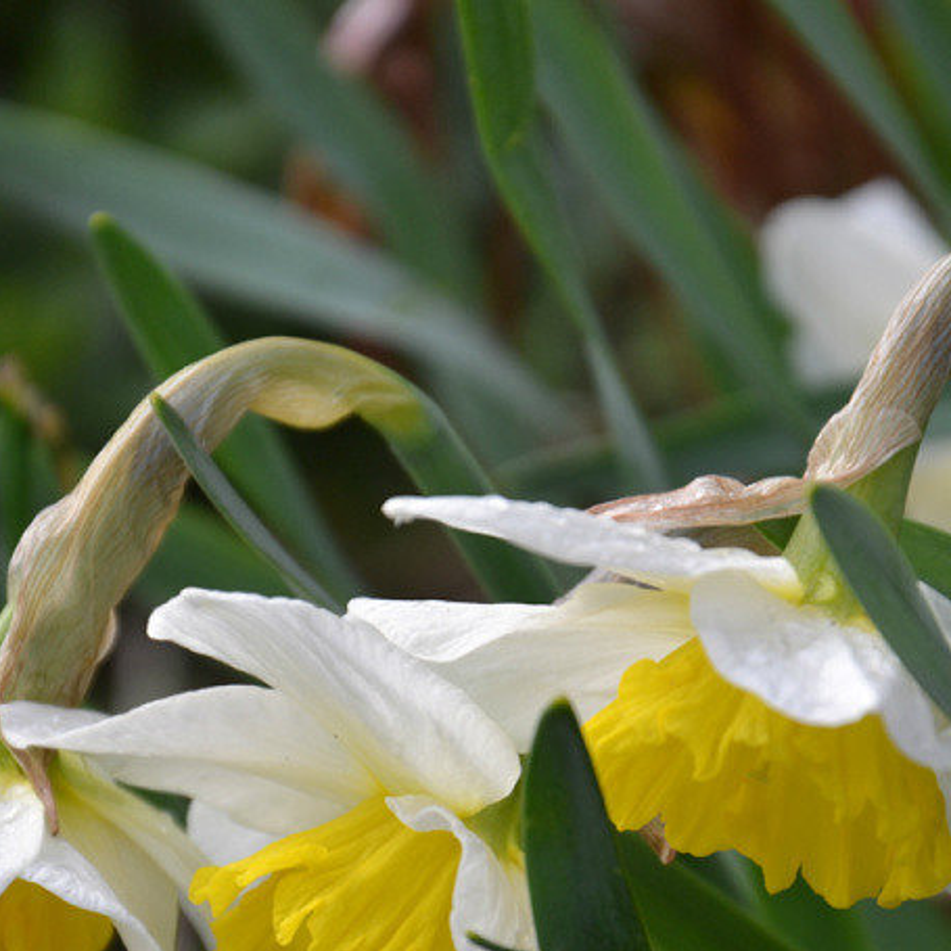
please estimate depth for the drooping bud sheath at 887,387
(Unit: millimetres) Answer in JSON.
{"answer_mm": 215}
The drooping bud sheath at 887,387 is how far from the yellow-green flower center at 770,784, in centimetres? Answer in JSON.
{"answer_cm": 3.7}
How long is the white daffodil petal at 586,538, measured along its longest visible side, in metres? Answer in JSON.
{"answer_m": 0.035}
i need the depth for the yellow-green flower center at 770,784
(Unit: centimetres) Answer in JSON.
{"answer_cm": 21.9}
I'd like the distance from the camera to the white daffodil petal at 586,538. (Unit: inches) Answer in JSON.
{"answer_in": 7.8}
